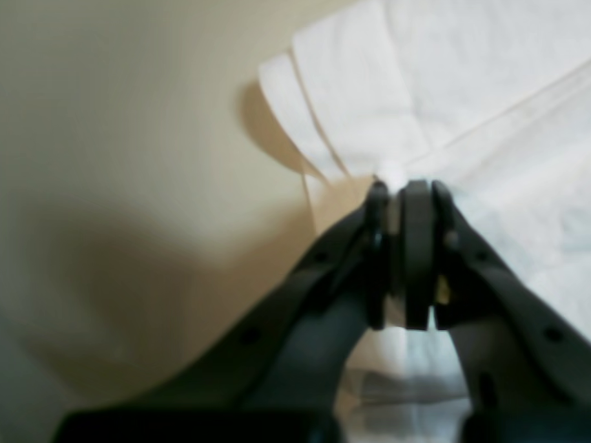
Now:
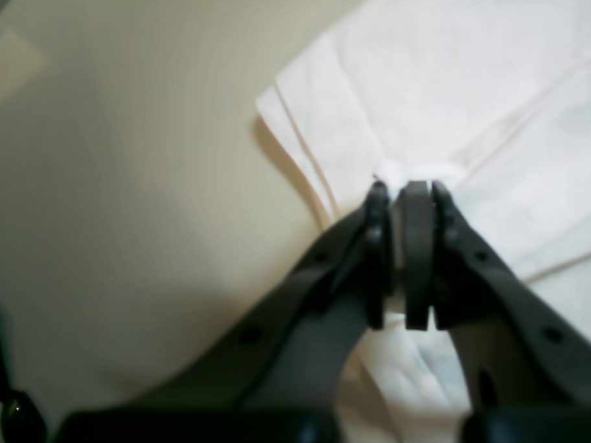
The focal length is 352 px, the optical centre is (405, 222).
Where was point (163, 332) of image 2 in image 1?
[69, 329]
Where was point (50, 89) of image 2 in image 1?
out of view
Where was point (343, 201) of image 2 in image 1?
hidden
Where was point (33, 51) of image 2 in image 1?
out of view
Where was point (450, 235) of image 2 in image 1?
on the gripper
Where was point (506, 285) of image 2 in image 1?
on the gripper
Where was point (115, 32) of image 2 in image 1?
out of view
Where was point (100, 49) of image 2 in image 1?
out of view
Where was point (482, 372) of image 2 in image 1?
on the gripper
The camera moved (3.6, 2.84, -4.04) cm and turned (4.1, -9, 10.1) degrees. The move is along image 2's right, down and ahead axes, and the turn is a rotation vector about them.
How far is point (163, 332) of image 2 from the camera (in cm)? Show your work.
Same point in image 1: (69, 329)
Lens distortion: too large to triangulate
Depth ≈ 28.0 cm
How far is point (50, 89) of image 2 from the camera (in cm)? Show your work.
Same point in image 1: out of view, so can't triangulate
Depth ≈ 27.6 cm
